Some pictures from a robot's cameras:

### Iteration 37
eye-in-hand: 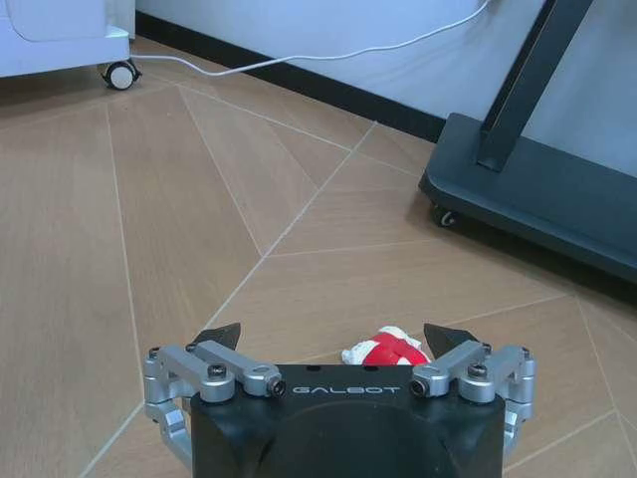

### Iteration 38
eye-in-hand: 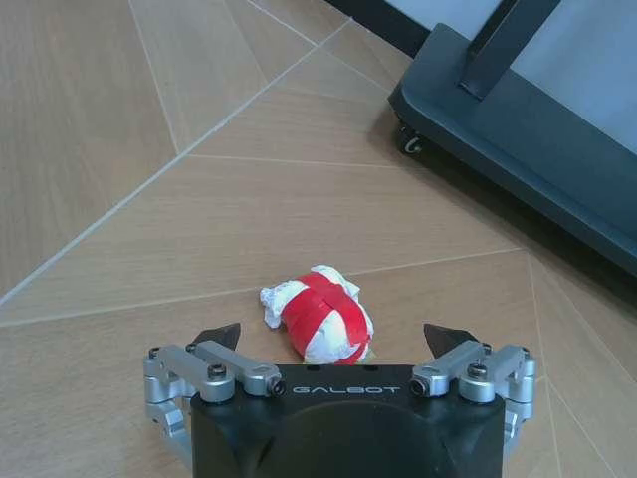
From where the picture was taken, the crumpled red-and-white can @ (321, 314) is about 0.24 m away.
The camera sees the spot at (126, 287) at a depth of 0.24 m.
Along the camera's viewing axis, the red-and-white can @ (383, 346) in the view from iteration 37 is 0.32 m out.
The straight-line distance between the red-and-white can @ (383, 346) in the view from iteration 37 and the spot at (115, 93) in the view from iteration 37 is 0.65 m.
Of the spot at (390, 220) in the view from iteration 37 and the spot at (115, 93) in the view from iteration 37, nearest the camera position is the spot at (390, 220) in the view from iteration 37.
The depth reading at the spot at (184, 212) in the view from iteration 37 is 0.46 m.
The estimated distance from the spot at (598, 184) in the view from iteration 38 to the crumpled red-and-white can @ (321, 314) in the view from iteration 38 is 0.49 m.
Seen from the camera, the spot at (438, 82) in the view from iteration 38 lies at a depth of 0.48 m.
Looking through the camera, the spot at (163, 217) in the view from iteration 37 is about 0.45 m away.
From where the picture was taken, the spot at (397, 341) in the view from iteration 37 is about 0.32 m away.
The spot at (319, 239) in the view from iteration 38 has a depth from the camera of 0.35 m.
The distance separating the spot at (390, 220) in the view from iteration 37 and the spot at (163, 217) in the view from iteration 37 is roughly 0.31 m.
